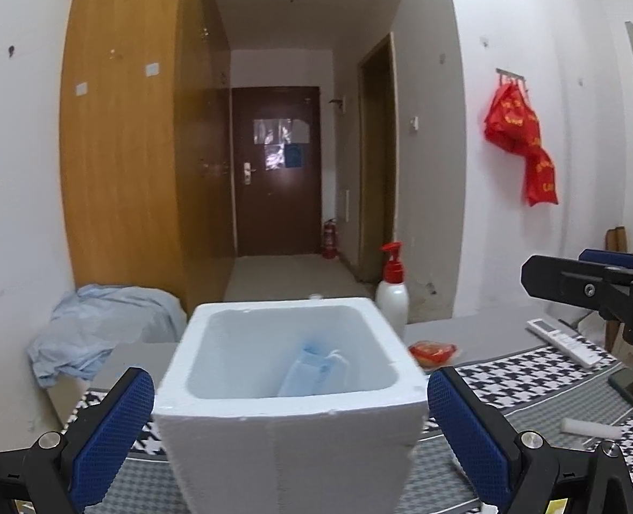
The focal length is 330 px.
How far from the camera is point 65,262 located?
1.219 metres

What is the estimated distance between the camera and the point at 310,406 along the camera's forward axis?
0.182m

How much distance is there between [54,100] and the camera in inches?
39.84

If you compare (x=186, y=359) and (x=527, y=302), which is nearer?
(x=186, y=359)

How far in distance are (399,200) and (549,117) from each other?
3.698 ft

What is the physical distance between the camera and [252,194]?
12.436ft

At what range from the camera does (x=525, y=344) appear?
20.85 inches

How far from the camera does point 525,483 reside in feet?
0.164

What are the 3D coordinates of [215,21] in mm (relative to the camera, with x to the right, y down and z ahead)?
(-768, -1932, 2097)

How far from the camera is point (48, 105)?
98.1 cm

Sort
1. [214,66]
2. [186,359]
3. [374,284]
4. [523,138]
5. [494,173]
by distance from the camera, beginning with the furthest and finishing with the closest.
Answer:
1. [374,284]
2. [214,66]
3. [494,173]
4. [523,138]
5. [186,359]

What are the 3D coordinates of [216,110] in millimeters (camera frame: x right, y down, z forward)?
(-788, -1200, 2416)

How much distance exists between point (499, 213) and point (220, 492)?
161.8 centimetres

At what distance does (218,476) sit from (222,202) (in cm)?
291.6

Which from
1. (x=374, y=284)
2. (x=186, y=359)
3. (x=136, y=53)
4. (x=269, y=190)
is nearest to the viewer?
(x=186, y=359)

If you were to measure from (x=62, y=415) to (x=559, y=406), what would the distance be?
153.7 cm

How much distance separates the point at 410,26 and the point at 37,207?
2200 mm

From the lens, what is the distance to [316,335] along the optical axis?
336 mm

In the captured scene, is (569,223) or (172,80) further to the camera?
(569,223)

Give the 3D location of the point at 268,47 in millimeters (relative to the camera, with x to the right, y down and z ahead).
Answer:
(-520, -2500, 3332)

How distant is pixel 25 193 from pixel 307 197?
3.206 metres

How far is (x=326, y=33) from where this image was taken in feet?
9.719

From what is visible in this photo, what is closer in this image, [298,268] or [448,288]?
[448,288]
